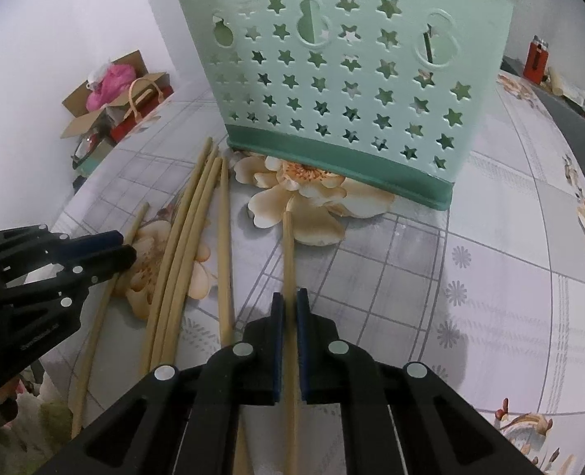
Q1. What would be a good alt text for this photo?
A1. A black gripper reaches over thin wooden sticks on a flower-patterned surface beside a pale green basket.

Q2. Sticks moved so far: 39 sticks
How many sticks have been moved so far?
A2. So far, 39 sticks have been moved.

Q3. What's the depth to the single chopstick at (288, 246)? Answer in millimetres.
A3. 148 mm

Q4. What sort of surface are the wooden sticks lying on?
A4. A table with a floral-patterned covering

Q5. How do the point at (261, 48) and the point at (138, 120) compare, which is closer to the camera?
A5. the point at (261, 48)

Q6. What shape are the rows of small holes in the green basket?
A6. Stars

